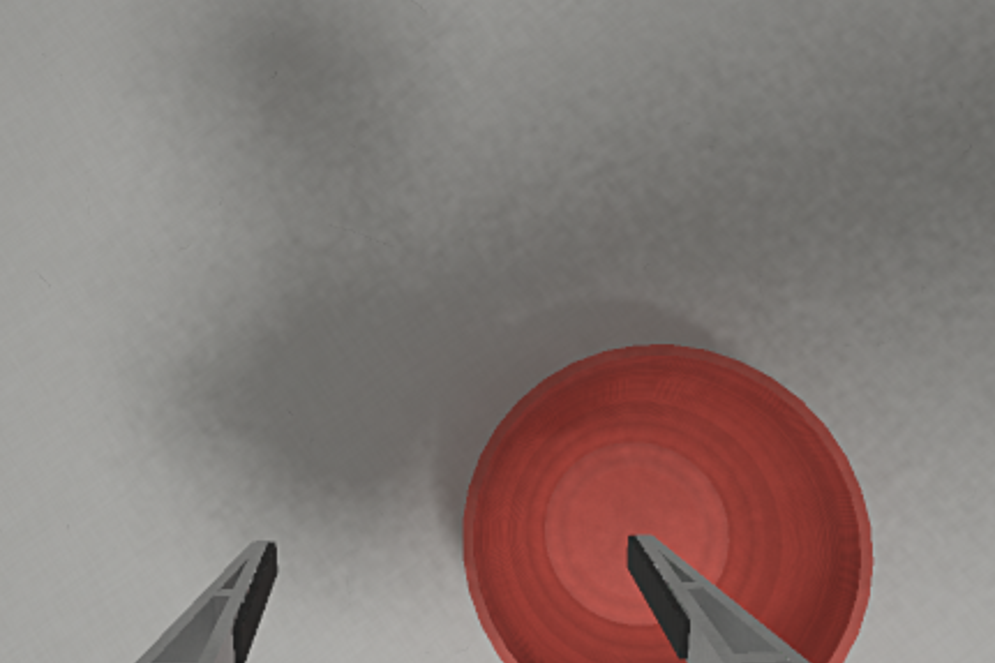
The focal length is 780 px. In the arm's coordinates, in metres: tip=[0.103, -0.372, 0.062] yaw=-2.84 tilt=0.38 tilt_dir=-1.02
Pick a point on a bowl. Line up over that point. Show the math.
Bowl: at (682, 483)
Spot straight below the gripper: (466, 528)
Gap right in the image ≈ 0.069 m
Gap up in the image ≈ 0.014 m
Image right, in the arm's axes = (cos(yaw), sin(yaw)) = (cos(-2.84), sin(-2.84)) = (-0.955, -0.297)
Image up, in the arm's axes = (-sin(yaw), cos(yaw)) = (0.297, -0.955)
Move = gap right × image right + gap up × image up = 0.069 × (-0.955, -0.297) + 0.014 × (0.297, -0.955) = (-0.062, -0.034) m
New position = tip + move = (0.103, -0.372) + (-0.062, -0.034) = (0.041, -0.406) m
Distance to move = √((-0.062)² + (-0.034)²) = 0.071 m
Already lined up (within 0.02 m)? 0.071 ≥ 0.02, so no
